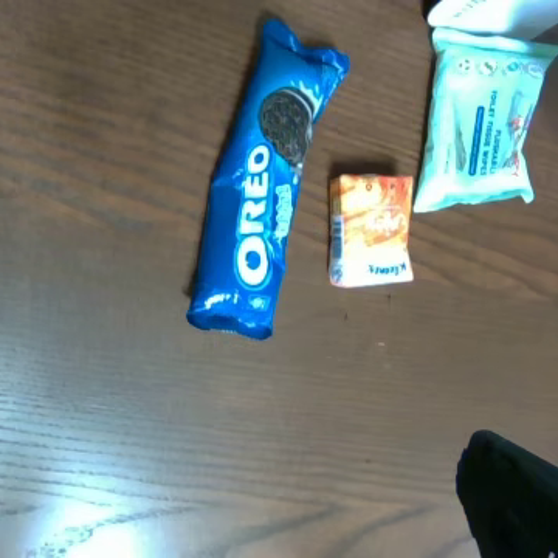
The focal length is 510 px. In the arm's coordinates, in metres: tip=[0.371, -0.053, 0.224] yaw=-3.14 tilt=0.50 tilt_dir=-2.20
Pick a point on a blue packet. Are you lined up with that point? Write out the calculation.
Blue packet: pixel (301, 72)
Where the gripper would land: (101, 312)
Gap right in the picture ~ 0.118 m
Gap up in the picture ~ 0.151 m
Picture right, in the arm's axes = (cos(yaw), sin(yaw)) = (cos(-3.14), sin(-3.14)) = (-1.000, -0.002)
Picture up, in the arm's axes = (-sin(yaw), cos(yaw)) = (0.002, -1.000)
Move = gap right * picture right + gap up * picture up = 0.118 * (-1.000, -0.002) + 0.151 * (0.002, -1.000) = (-0.118, -0.151) m
Target = tip + move = (0.371, -0.053) + (-0.118, -0.151) = (0.253, -0.204) m
Length of the move = sqrt((-0.118)**2 + (-0.151)**2) = 0.192 m
Lined up (within 0.02 m)? 0.192 >= 0.02, so no
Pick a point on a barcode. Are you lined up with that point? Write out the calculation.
Barcode: pixel (335, 219)
Where the gripper would land: (101, 312)
Gap right in the picture ~ 0.151 m
Gap up in the picture ~ 0.062 m
Picture right, in the arm's axes = (cos(yaw), sin(yaw)) = (cos(-3.14), sin(-3.14)) = (-1.000, -0.002)
Picture up, in the arm's axes = (-sin(yaw), cos(yaw)) = (0.002, -1.000)
Move = gap right * picture right + gap up * picture up = 0.151 * (-1.000, -0.002) + 0.062 * (0.002, -1.000) = (-0.151, -0.062) m
Target = tip + move = (0.371, -0.053) + (-0.151, -0.062) = (0.220, -0.115) m
Length of the move = sqrt((-0.151)**2 + (-0.062)**2) = 0.163 m
Lined up (within 0.02 m)? 0.163 >= 0.02, so no
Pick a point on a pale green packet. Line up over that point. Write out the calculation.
Pale green packet: pixel (490, 68)
Where the gripper would land: (101, 312)
Gap right in the picture ~ 0.266 m
Gap up in the picture ~ 0.171 m
Picture right, in the arm's axes = (cos(yaw), sin(yaw)) = (cos(-3.14), sin(-3.14)) = (-1.000, -0.002)
Picture up, in the arm's axes = (-sin(yaw), cos(yaw)) = (0.002, -1.000)
Move = gap right * picture right + gap up * picture up = 0.266 * (-1.000, -0.002) + 0.171 * (0.002, -1.000) = (-0.266, -0.172) m
Target = tip + move = (0.371, -0.053) + (-0.266, -0.172) = (0.105, -0.225) m
Length of the move = sqrt((-0.266)**2 + (-0.172)**2) = 0.317 m
Lined up already (within 0.02 m)? 0.317 >= 0.02, so no
